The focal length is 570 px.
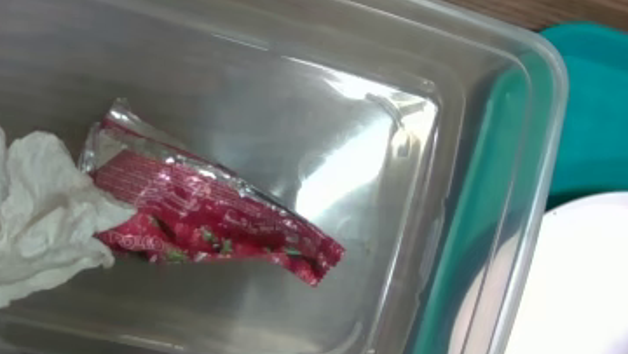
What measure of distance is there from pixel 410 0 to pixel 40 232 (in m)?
0.17

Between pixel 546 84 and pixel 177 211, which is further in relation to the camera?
pixel 177 211

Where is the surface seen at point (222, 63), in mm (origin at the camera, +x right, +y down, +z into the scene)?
(-46, -56, 288)

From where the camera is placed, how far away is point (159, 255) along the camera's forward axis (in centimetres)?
26.3

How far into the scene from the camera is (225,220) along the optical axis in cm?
25.9

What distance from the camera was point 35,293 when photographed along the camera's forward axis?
279mm

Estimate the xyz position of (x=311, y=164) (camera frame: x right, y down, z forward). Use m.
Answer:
(-0.002, -0.006, 0.297)

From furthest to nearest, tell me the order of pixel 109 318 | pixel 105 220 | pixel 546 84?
pixel 109 318 → pixel 105 220 → pixel 546 84

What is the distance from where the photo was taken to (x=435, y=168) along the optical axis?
30.5 cm

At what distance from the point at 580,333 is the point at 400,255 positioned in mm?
113

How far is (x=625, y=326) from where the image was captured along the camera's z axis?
31.9cm

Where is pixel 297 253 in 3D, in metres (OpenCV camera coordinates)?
(-0.008, 0.038, 0.275)

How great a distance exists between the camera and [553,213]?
302 millimetres

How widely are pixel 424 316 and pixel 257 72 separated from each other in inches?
6.19

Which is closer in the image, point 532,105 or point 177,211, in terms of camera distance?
point 532,105

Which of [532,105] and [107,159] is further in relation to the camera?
[107,159]

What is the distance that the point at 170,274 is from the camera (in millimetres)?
289

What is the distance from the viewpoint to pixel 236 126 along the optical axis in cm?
29.1

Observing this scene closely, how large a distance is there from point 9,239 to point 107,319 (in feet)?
0.23

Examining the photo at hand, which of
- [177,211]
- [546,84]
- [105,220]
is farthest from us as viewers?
[177,211]

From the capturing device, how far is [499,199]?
0.726ft

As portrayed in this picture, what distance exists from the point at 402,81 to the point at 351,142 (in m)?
0.04
